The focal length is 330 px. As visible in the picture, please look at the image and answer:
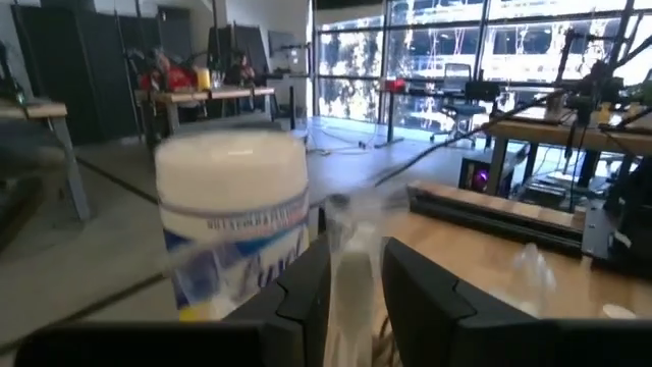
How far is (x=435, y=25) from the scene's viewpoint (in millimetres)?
4214

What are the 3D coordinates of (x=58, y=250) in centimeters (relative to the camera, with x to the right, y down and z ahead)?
(-179.0, 42.1, 216.9)

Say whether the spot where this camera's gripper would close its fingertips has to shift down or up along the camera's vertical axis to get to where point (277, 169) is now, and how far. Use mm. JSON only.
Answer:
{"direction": "up", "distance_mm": 30}

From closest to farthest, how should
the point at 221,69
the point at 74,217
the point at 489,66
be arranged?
the point at 74,217 → the point at 221,69 → the point at 489,66

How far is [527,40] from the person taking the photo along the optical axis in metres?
3.664

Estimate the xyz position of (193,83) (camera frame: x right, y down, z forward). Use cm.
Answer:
(-145.4, -111.7, 354.1)

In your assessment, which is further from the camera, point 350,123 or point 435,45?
point 350,123

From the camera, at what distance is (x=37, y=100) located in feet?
7.889

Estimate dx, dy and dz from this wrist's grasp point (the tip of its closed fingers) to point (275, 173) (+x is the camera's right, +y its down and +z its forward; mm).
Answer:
(-44, -27, 102)

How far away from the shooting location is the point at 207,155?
0.205 m

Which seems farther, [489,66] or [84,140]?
[84,140]

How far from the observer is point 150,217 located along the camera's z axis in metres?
2.624

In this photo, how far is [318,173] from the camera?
3.355 metres

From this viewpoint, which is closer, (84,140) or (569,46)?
(569,46)

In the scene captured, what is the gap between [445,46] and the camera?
4194 mm

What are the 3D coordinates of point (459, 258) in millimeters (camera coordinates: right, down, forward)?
(194, 105, 485)

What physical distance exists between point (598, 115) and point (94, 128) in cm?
529.8

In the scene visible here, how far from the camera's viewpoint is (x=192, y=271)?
21.9 cm

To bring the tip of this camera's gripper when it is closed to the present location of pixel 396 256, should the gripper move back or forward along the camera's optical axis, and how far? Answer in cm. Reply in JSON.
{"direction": "back", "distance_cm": 1.9}

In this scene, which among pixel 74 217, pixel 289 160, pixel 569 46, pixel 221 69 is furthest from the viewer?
pixel 221 69

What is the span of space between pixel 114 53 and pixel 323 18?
2.983m

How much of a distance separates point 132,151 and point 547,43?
5.273m

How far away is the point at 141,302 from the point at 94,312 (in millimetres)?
210

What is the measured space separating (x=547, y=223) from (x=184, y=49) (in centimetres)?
483.3

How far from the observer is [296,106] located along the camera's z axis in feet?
15.751

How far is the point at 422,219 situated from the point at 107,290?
1.898m

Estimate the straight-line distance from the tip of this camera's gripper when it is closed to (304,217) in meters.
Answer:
0.136
